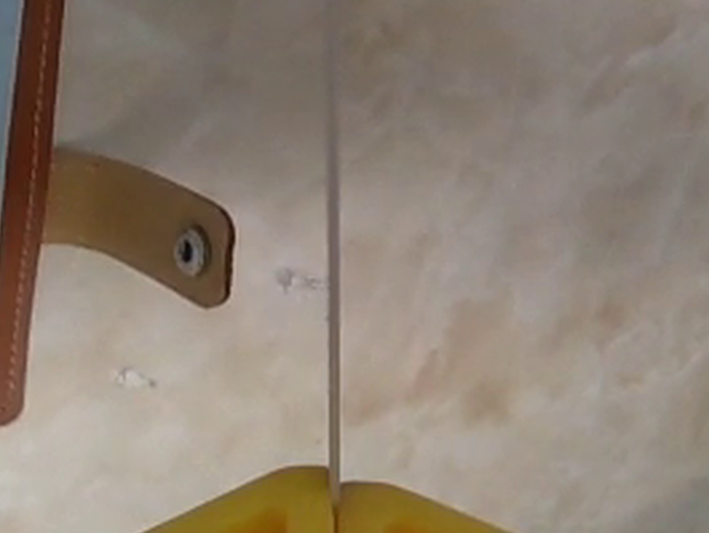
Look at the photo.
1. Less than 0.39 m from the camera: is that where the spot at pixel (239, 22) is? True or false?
true
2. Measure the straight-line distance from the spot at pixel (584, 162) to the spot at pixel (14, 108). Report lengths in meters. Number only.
0.214
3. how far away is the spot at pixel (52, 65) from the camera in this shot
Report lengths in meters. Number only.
0.211
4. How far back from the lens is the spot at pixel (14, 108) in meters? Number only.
0.208
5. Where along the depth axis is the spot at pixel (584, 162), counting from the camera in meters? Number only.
0.363
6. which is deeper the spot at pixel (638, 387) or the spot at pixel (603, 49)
spot at pixel (638, 387)
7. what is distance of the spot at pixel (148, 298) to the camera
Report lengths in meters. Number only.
0.261
